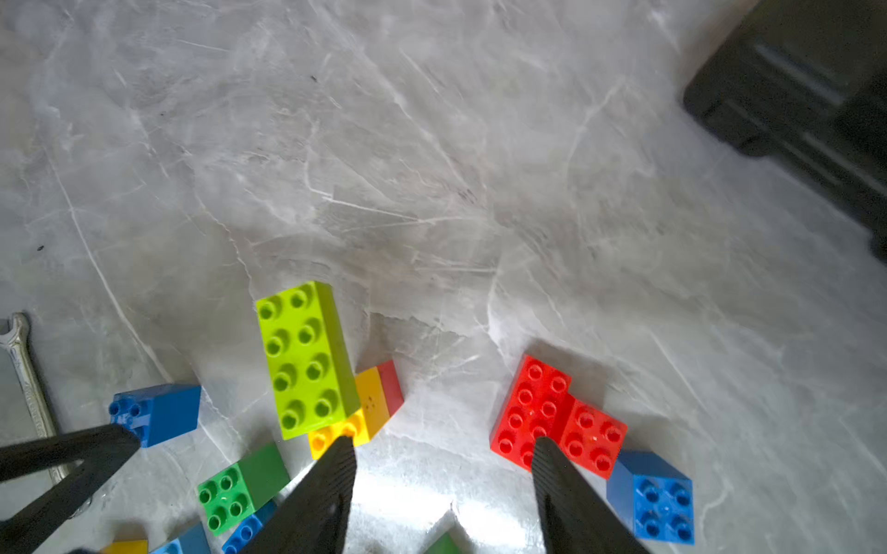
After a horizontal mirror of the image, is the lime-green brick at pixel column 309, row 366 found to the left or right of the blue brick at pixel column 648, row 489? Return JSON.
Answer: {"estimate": "right"}
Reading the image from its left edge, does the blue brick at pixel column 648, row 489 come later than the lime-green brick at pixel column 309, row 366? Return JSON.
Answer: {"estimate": "yes"}
